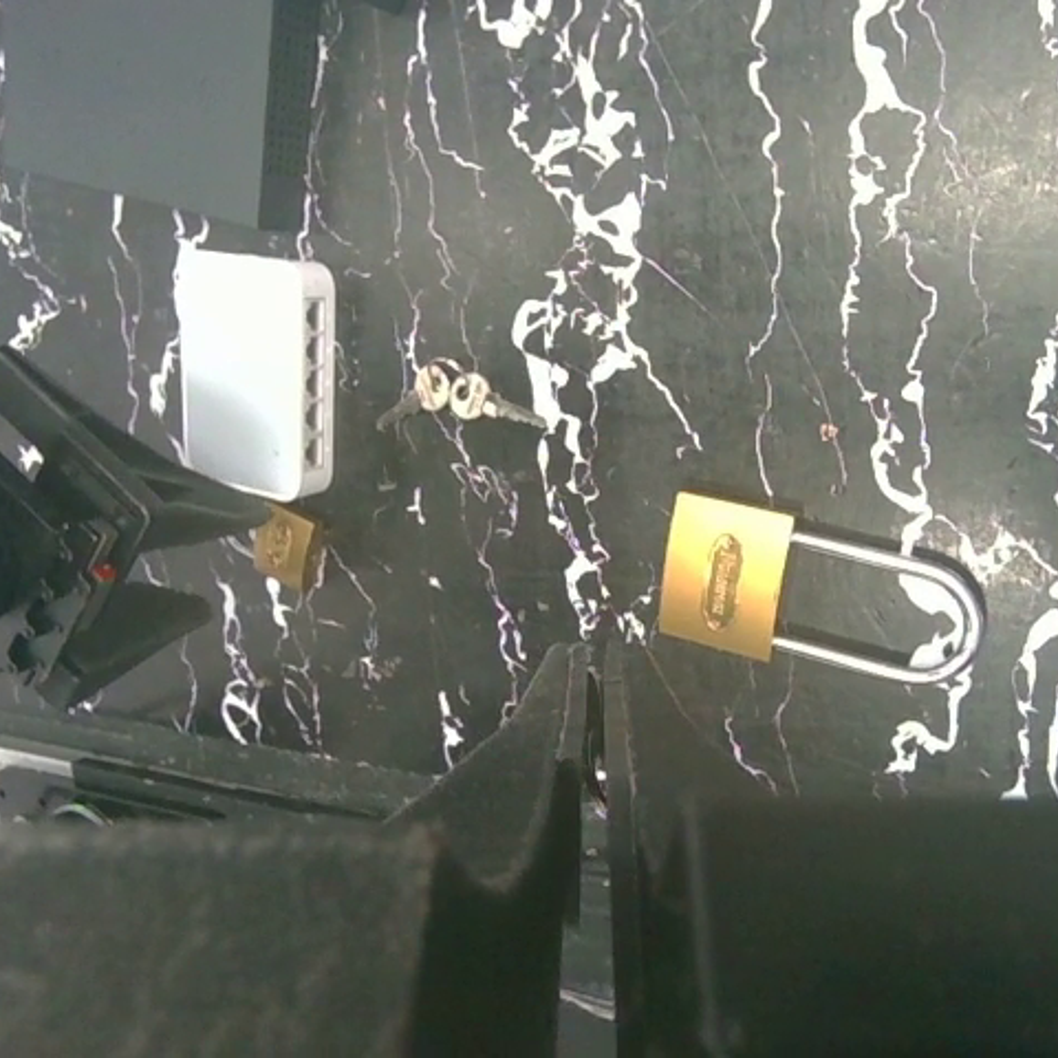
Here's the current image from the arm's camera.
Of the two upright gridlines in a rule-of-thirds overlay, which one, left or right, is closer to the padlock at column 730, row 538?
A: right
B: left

A

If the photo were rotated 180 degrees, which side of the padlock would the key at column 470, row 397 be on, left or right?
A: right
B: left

A

